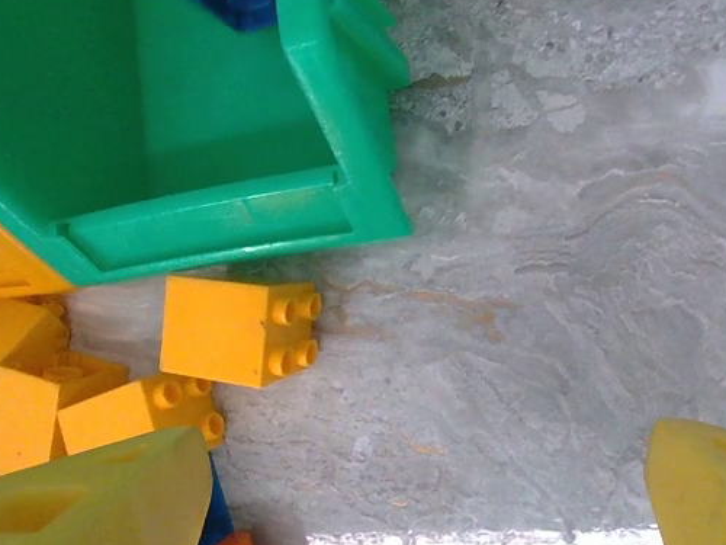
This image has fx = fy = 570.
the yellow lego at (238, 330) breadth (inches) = 1.3
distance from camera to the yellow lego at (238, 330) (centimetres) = 17.6
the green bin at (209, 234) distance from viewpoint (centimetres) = 17.1
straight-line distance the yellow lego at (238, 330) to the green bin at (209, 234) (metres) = 0.031
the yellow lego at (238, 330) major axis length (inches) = 1.9
